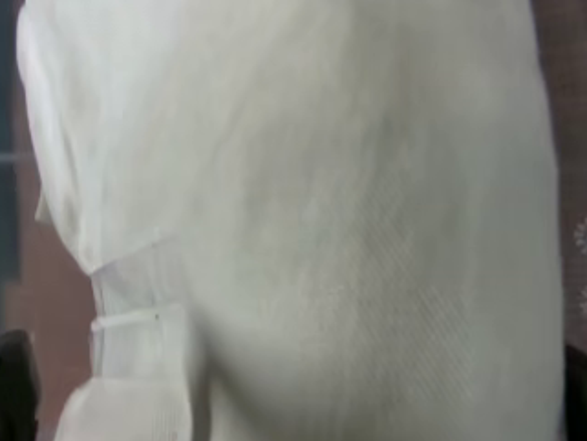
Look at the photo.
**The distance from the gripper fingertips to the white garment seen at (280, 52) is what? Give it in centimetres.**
5.0 centimetres

